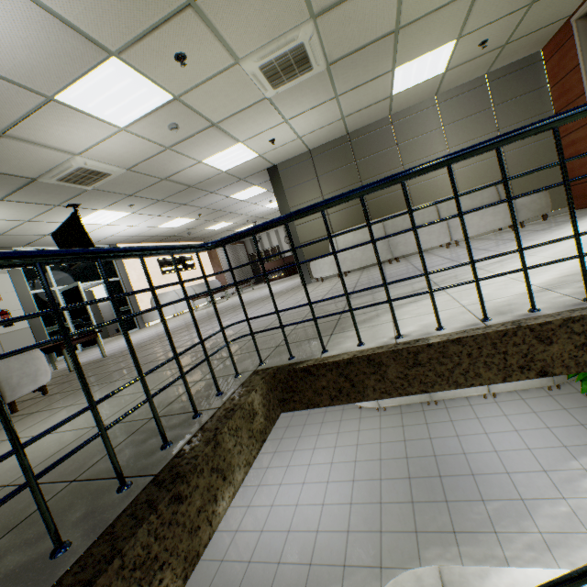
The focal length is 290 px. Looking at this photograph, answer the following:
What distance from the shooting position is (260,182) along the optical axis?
8820 mm

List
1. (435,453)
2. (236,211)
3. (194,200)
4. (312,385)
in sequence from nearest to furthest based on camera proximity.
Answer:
(312,385) → (435,453) → (194,200) → (236,211)

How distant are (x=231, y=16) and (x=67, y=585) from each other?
14.1 feet

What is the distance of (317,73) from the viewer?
4453mm

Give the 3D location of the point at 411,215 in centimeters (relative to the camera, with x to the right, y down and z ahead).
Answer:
(70, -46, 175)

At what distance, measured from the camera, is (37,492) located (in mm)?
912

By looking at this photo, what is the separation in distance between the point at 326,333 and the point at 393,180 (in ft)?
4.35

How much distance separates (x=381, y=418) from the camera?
23.2ft

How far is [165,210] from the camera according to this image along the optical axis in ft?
28.8

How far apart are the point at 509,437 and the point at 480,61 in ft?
23.2

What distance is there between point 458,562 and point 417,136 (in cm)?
770

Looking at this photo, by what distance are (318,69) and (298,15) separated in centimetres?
103

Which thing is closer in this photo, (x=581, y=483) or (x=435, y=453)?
(x=581, y=483)

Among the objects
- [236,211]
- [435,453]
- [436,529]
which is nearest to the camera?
[436,529]

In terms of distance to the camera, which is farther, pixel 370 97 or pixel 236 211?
pixel 236 211

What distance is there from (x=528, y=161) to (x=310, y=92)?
5.00 meters

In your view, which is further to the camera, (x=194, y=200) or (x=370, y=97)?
(x=194, y=200)

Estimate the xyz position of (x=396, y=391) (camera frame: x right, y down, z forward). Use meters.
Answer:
(0.62, 0.59, 1.77)

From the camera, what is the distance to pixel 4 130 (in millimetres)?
3682

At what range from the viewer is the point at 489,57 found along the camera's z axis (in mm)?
5551

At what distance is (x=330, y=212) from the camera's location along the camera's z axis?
7.62 metres

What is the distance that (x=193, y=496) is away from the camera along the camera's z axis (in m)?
1.15

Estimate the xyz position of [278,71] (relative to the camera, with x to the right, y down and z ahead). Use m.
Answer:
(-0.21, -3.05, 4.05)
